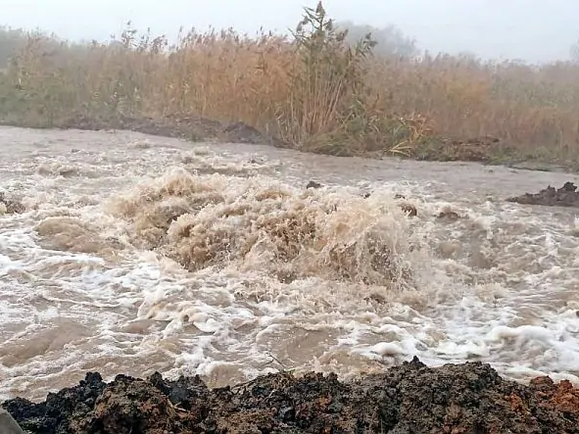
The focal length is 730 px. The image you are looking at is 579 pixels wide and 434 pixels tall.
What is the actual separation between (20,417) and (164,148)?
889cm

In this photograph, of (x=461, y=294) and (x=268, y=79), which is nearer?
(x=461, y=294)

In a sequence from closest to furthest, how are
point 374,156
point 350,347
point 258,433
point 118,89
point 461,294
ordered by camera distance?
point 258,433, point 350,347, point 461,294, point 374,156, point 118,89

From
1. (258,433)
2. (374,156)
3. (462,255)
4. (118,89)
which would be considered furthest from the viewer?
(118,89)

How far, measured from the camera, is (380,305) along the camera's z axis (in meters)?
5.24

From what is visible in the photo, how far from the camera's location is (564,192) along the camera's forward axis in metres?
8.54

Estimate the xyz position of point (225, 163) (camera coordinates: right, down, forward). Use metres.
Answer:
(-0.90, -0.76, 10.28)

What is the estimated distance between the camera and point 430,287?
560cm

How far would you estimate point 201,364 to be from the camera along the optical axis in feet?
13.6

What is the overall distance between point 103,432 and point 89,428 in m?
0.05

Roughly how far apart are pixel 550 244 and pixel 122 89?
10.00 metres

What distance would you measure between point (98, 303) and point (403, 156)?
723 centimetres

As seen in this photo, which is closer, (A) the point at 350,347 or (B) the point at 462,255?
(A) the point at 350,347

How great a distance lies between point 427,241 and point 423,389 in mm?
3828

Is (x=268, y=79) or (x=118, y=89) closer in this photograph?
(x=268, y=79)

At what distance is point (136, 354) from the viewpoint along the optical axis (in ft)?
14.0

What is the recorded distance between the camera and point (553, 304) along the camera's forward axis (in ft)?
17.6

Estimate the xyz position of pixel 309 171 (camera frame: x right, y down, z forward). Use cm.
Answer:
(27, -62, 1003)

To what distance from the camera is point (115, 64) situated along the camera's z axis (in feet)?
49.0

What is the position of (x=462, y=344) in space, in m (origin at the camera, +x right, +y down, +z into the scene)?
(1.10, 0.81, 4.59)

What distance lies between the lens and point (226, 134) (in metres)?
12.3

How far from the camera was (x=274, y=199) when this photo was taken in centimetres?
686

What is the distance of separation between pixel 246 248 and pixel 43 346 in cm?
220
